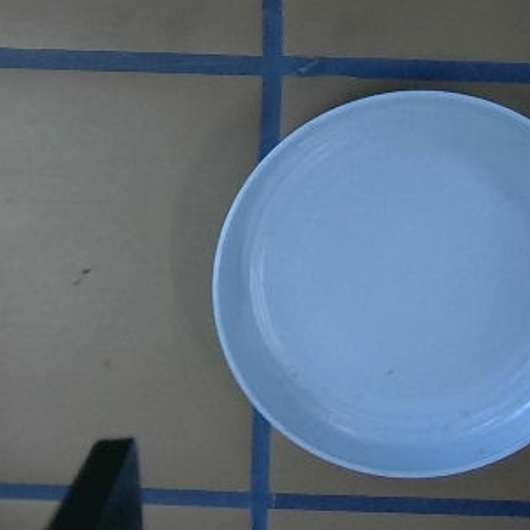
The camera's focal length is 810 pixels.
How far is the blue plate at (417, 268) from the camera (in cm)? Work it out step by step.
Real size ≈ 20.0 cm
Edge pixels: (418, 91), (418, 476)
Size in pixels = 476 - 91 = 385 px
Depth = focal length * real size / size in pixels = 810 * 20.0 / 385 = 42.1 cm
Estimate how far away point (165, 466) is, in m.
0.449
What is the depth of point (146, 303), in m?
0.431
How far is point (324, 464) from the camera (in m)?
0.449
